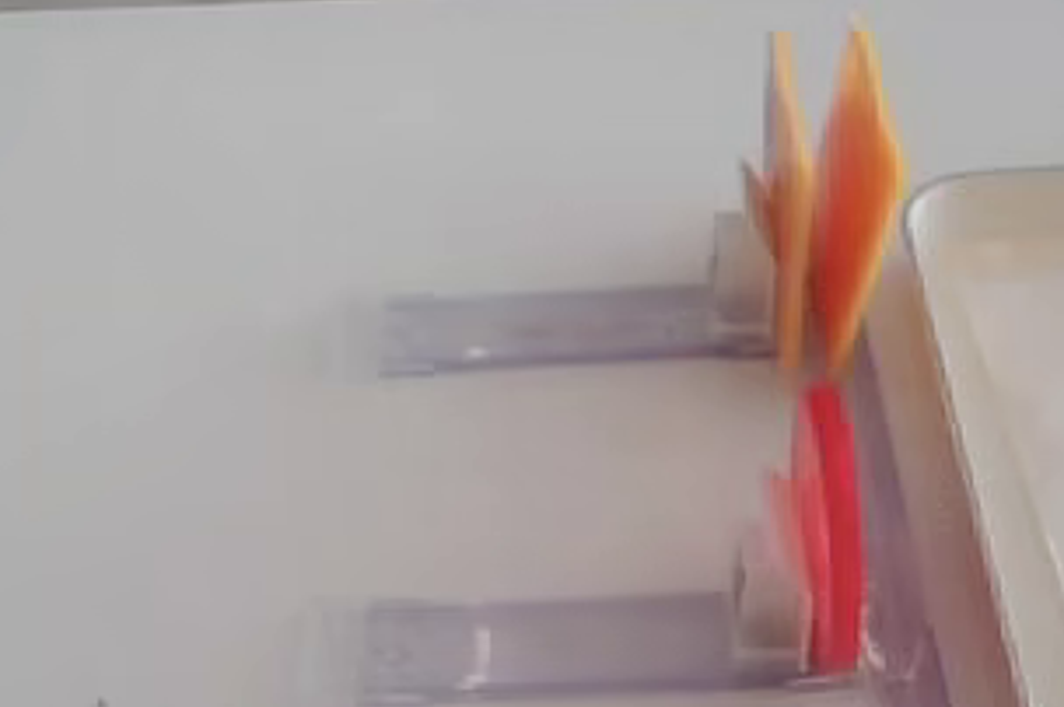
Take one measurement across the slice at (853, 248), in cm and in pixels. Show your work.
Actual size: about 10.5 cm
Opposite edges: (842, 373), (873, 45)
Size in pixels = sqrt((873 - 842)^2 + (373 - 45)^2) = 329 px
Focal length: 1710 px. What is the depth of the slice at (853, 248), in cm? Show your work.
Distance = focal length * actual size / size in pixels = 1710 * 10.5 / 329 = 54.6 cm
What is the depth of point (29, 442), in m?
0.578
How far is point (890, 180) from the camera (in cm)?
51.2
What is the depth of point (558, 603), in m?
0.518
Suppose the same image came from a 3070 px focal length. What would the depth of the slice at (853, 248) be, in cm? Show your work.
Distance = focal length * actual size / size in pixels = 3070 * 10.5 / 329 = 98.0 cm
